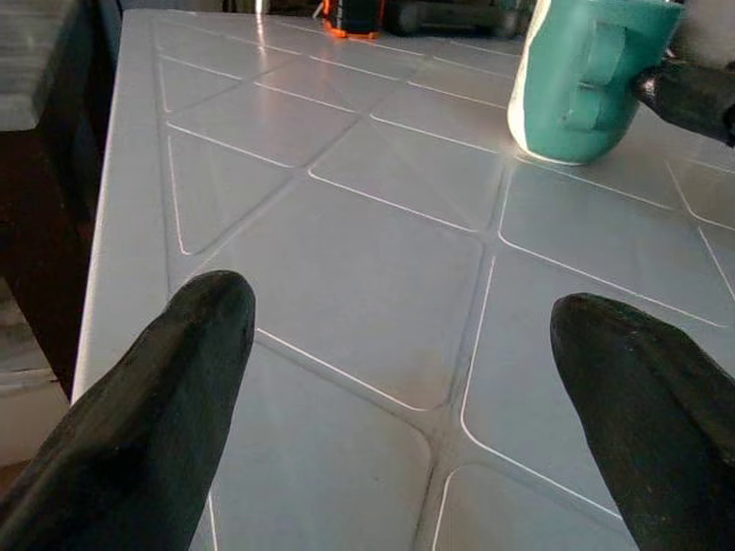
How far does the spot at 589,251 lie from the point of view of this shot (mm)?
227
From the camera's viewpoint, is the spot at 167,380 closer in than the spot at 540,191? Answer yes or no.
yes
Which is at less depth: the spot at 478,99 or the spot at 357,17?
spot at 478,99
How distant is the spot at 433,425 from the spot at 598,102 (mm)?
226
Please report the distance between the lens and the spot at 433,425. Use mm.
137
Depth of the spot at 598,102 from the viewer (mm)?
269
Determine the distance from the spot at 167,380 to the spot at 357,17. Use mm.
561
